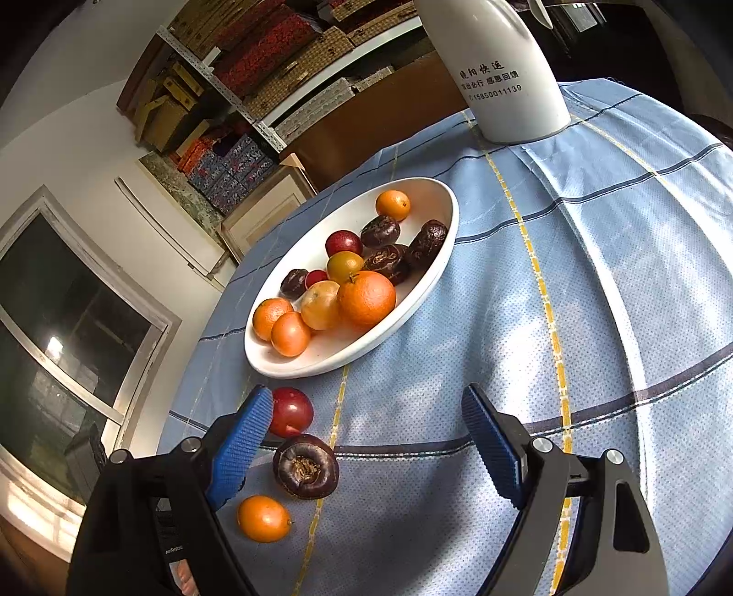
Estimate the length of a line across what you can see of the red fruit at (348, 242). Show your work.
Physical span ≈ 3.7 cm
Edge pixels: (325, 244), (361, 242)
Apparent span = √((361 - 325)² + (244 - 242)²) = 36 px
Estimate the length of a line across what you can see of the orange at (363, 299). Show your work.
Physical span ≈ 4.0 cm
Edge pixels: (346, 317), (386, 277)
Apparent span = √((386 - 346)² + (317 - 277)²) = 57 px
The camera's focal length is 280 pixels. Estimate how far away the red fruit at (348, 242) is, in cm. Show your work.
Depth = focal length × physical span / apparent span = 280 × 3.7 / 36 = 28.8 cm
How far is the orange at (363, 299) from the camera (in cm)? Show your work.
Depth = focal length × physical span / apparent span = 280 × 4.0 / 57 = 19.6 cm
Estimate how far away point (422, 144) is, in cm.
45.1
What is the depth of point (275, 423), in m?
0.188
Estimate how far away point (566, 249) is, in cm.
15.9
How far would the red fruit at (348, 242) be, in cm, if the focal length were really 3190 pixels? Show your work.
Depth = focal length × physical span / apparent span = 3190 × 3.7 / 36 = 327.9 cm
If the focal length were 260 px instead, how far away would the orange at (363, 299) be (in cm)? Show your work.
Depth = focal length × physical span / apparent span = 260 × 4.0 / 57 = 18.2 cm
